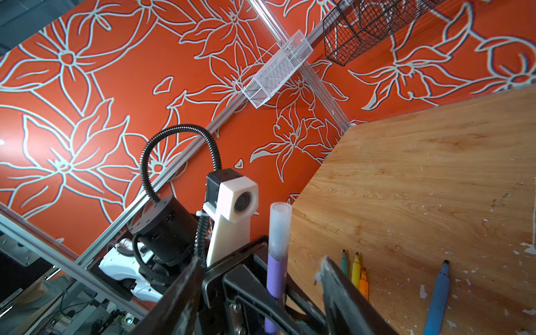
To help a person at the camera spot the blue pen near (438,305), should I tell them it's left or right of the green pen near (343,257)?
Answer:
Right.
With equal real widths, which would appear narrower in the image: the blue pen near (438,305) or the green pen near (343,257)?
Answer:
The green pen.
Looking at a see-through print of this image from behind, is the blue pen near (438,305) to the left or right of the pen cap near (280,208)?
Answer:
Left.
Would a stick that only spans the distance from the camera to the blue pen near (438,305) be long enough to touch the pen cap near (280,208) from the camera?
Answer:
Yes.
